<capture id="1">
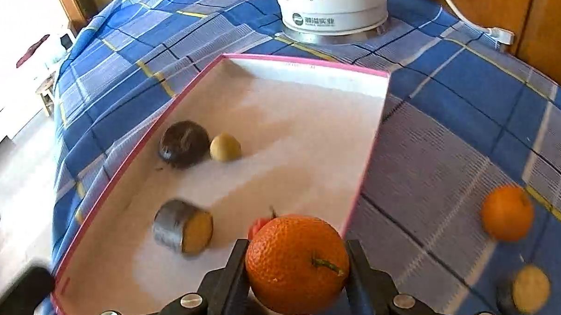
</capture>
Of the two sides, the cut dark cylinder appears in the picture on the left.
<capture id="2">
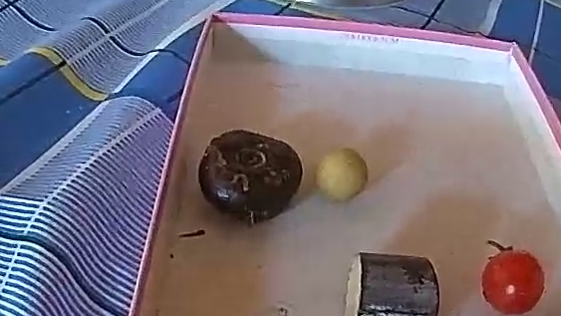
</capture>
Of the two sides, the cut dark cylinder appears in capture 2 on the right.
